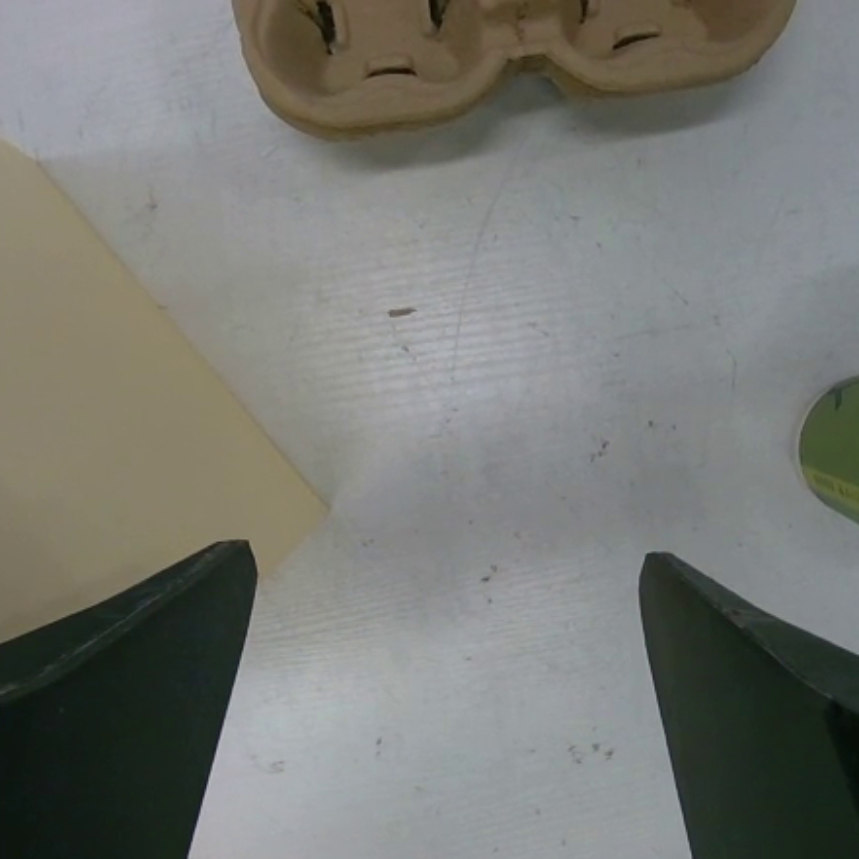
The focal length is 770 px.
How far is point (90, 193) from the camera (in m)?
0.350
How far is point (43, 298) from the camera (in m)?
0.254
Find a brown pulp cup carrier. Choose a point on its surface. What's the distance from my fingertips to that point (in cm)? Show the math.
Where the fingertips would meet: pixel (443, 564), depth ≈ 14.9 cm
Brown pulp cup carrier: pixel (341, 67), depth ≈ 32.4 cm
Forward = object depth - fingertip depth = 32.4 - 14.9 = 17.5 cm
Right of the fingertips ≈ -4.9 cm
Down from the fingertips ≈ -19.1 cm
Straight-line distance = sqrt(forward^2 + right^2 + down^2) = sqrt(17.5^2 + (-4.9)^2 + (-19.1)^2) = 26.4 cm
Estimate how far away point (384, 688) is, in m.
0.376
